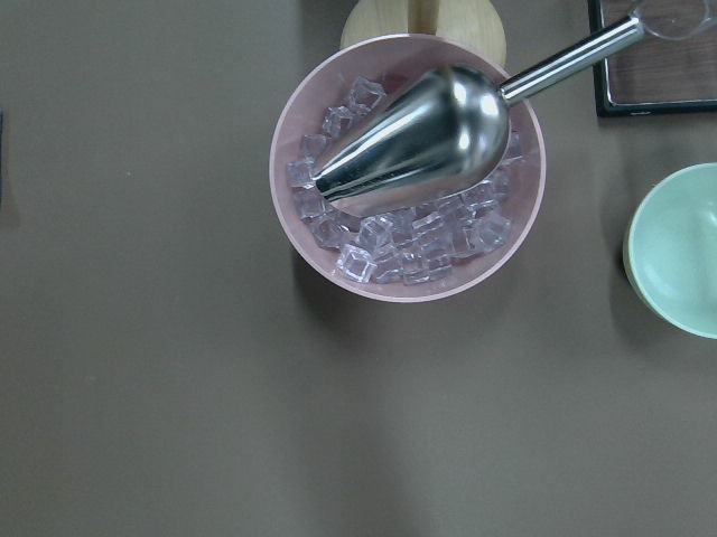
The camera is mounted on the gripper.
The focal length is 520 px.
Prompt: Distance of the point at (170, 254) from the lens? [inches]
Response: Close to 18.9 in.

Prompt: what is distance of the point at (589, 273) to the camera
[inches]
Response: I'd estimate 17.7 in.

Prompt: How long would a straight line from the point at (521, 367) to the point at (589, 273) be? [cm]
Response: Just about 10.1 cm.

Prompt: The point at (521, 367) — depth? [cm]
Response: The camera is 44.6 cm from the point at (521, 367).

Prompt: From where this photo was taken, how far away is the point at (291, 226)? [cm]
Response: It's about 38.1 cm away.

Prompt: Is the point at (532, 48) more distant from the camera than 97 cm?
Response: no

